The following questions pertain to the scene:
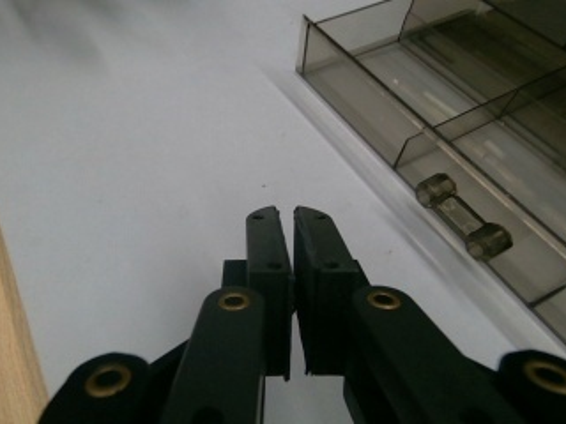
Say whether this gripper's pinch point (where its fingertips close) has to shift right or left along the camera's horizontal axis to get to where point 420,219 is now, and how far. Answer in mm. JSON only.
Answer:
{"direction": "right", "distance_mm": 54}

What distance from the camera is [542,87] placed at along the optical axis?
195 millimetres

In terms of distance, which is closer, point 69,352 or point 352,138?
point 69,352

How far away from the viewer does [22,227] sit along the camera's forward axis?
0.441ft

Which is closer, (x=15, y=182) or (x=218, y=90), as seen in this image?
(x=15, y=182)

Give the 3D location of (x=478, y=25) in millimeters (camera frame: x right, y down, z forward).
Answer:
(118, -113, 240)

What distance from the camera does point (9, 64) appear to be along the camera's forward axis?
7.30 inches

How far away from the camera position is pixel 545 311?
0.455 ft

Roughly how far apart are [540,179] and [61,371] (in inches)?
7.86

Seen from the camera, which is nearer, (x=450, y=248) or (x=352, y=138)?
(x=450, y=248)

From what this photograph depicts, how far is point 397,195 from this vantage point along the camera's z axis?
0.533 ft

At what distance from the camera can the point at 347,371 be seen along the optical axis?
0.075m

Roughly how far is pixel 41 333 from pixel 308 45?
16.3 centimetres

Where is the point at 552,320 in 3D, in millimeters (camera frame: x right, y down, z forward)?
(92, 37, 137)

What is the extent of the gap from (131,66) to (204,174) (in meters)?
0.084

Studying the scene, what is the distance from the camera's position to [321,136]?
17.7cm

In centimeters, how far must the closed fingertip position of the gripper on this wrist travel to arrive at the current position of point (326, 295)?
4.1

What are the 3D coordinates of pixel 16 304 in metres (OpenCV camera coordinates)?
(-0.097, 0.034, 0.133)

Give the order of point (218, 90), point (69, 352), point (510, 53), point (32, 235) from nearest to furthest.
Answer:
point (69, 352) → point (32, 235) → point (218, 90) → point (510, 53)

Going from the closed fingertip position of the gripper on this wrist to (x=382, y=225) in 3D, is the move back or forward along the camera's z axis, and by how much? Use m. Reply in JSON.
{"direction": "forward", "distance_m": 0.040}

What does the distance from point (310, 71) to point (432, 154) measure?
0.252 ft

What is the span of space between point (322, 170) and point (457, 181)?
53mm

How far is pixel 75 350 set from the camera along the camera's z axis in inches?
4.46

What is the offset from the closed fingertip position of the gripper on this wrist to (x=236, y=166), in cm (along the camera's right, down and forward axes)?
(-2.0, -2.6, 4.9)

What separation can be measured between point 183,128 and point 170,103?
1.8cm

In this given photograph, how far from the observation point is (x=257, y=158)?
0.166 meters

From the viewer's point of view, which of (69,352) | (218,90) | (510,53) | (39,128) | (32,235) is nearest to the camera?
(69,352)
